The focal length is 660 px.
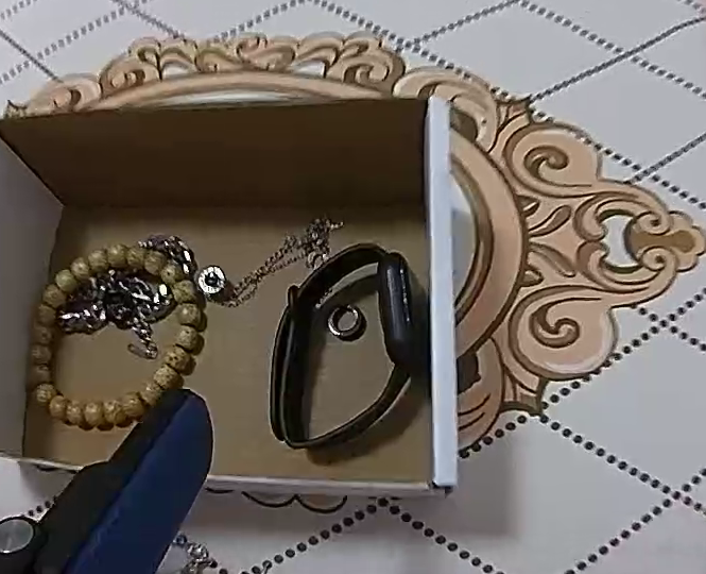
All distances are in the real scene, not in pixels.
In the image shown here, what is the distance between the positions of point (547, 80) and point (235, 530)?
234 millimetres

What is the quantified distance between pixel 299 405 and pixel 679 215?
0.566 ft

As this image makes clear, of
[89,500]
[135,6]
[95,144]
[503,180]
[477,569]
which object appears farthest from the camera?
[135,6]

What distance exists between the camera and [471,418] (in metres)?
0.23

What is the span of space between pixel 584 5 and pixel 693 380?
0.20 meters

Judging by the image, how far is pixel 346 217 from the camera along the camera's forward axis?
0.26m

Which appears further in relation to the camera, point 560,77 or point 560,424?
point 560,77

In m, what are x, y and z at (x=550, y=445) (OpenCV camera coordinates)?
(0.069, 0.059, 0.225)

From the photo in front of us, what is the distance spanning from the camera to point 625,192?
0.26 metres

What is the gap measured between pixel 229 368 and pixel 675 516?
175mm

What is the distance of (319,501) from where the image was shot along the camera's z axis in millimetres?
229

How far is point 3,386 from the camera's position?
0.777 feet

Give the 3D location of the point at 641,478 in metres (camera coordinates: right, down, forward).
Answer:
(0.102, 0.073, 0.216)

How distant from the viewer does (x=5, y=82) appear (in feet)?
1.06

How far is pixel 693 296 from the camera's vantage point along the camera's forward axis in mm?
236

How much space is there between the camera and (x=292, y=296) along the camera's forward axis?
0.766ft

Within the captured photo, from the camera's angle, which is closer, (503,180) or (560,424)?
(560,424)

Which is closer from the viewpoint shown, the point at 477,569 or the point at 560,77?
the point at 477,569

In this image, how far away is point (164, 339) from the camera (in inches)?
10.10

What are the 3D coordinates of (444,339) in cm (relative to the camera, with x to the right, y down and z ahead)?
(2.4, 1.4, 17.2)

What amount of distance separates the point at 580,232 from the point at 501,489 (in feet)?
0.35

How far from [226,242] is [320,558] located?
0.422ft

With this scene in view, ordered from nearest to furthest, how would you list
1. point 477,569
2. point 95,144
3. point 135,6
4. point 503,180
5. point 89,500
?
point 89,500 < point 477,569 < point 95,144 < point 503,180 < point 135,6
